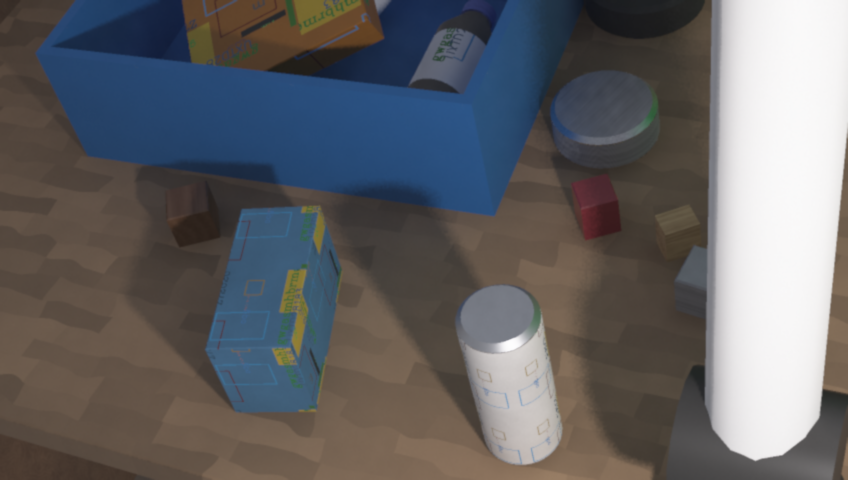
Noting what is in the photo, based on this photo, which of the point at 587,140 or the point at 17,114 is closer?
the point at 587,140

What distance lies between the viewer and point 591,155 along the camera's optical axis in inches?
41.88

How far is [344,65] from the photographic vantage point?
1.214m

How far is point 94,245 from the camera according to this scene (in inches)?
44.22

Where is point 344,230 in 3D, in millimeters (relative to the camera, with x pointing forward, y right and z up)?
(1084, -63, 8)

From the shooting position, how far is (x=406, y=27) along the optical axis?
1234 millimetres

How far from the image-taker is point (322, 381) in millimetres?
988

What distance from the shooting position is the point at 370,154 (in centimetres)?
106.0

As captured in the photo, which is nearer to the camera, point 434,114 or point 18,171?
point 434,114

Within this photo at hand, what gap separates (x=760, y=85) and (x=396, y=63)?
641 millimetres

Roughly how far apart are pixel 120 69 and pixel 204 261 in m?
0.167

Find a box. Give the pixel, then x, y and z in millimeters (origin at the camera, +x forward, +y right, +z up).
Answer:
(276, 310), at (937, -102, -49)

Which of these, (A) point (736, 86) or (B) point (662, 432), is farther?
(B) point (662, 432)

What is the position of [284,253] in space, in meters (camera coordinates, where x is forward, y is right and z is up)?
(0.972, -0.100, -0.010)

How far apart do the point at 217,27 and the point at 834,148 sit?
2.167ft

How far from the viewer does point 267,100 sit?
1053 mm

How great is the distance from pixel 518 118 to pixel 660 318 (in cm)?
21.2

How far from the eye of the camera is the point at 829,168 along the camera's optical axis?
24.48 inches
